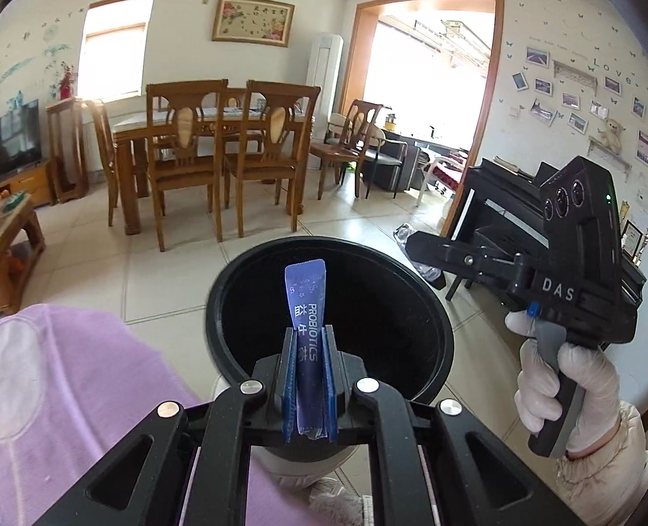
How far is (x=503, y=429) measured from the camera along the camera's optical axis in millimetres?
837

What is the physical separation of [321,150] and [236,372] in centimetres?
250.9

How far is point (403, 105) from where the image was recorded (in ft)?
11.349

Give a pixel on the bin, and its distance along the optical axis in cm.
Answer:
[333,315], 43.7 cm

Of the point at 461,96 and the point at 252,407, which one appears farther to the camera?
the point at 461,96

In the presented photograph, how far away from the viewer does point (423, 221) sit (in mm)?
2563

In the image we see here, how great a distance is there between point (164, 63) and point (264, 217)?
7.634 ft

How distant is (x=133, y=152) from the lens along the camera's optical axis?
59.23 inches

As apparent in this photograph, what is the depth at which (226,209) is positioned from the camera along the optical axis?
6.545ft

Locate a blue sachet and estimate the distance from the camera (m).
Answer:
[305, 310], 0.126 m

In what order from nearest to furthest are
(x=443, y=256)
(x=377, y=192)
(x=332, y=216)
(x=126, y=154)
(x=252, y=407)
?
(x=252, y=407) < (x=443, y=256) < (x=126, y=154) < (x=332, y=216) < (x=377, y=192)

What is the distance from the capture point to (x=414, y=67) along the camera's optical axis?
323.1 centimetres

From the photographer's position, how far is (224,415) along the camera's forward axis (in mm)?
60

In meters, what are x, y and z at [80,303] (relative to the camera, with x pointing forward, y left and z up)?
(0.948, 1.252, -0.202)

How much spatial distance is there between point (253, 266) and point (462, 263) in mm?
227

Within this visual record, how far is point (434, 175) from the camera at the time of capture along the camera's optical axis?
2.583 meters

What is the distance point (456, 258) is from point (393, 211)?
2.540 meters

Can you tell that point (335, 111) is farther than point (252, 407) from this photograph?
Yes

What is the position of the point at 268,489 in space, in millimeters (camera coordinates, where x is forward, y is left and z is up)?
(130, 35, -152)
